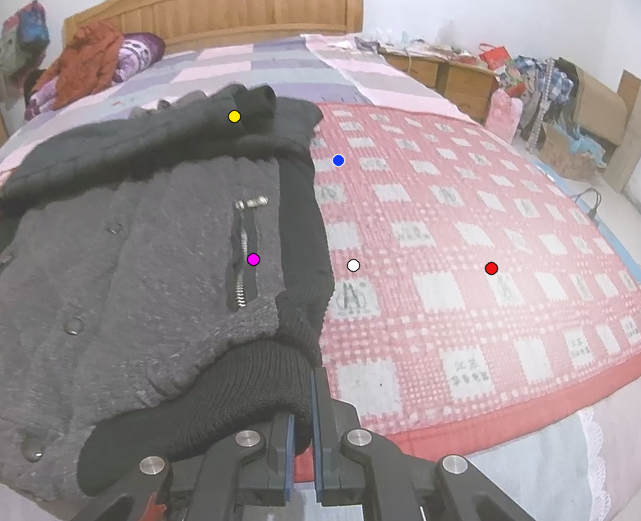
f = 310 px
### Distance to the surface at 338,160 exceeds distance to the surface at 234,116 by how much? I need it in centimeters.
8.7

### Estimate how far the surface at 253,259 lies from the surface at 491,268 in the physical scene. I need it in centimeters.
21.5

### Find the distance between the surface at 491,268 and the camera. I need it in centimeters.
26.5

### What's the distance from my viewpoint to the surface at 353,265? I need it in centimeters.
25.4

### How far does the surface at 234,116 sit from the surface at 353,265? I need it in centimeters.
20.8

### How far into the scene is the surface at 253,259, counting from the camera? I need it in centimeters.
21.4

